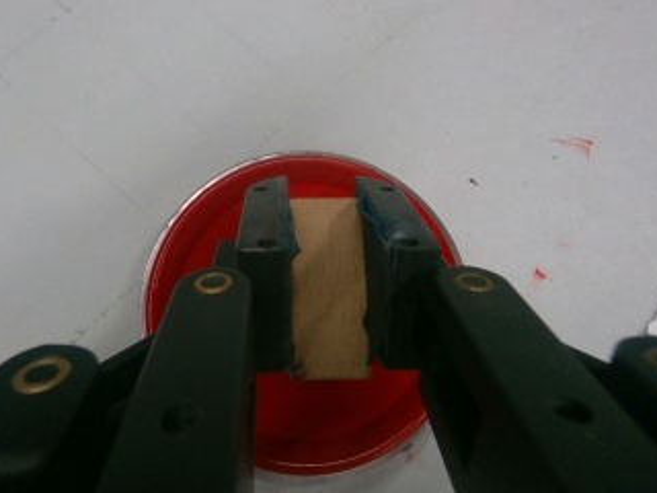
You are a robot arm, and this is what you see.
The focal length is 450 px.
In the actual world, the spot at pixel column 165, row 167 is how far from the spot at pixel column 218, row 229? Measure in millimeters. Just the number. 32
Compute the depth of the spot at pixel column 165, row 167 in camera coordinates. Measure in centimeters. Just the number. 12.7
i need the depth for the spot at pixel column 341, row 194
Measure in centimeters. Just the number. 11.6
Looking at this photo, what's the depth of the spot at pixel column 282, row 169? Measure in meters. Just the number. 0.114
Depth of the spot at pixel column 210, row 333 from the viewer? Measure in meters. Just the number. 0.062
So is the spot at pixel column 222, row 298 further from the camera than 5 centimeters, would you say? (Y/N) Y
